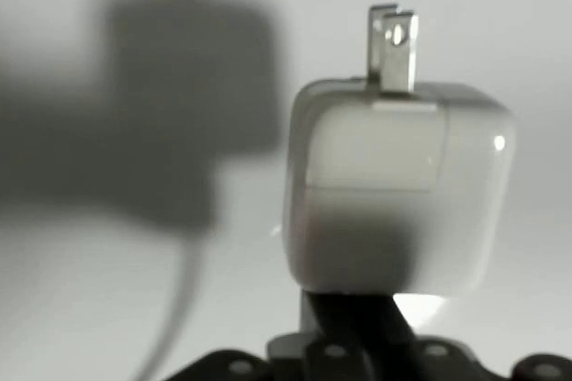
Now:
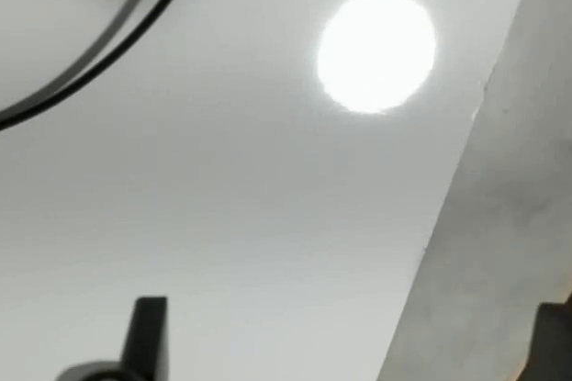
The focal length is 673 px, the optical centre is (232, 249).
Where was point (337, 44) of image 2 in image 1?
hidden
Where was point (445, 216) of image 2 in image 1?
out of view
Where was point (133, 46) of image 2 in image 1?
out of view
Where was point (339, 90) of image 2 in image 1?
out of view
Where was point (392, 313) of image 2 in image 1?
out of view
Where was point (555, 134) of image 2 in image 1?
out of view
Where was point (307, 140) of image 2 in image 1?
out of view
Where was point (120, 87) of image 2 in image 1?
out of view
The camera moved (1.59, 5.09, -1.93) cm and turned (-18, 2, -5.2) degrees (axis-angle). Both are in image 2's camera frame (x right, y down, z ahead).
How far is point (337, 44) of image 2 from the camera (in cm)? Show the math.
In image 1: hidden, so can't triangulate
Depth by eye: about 27.7 cm
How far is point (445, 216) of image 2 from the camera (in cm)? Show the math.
In image 1: out of view, so can't triangulate
Depth by eye: about 34.1 cm
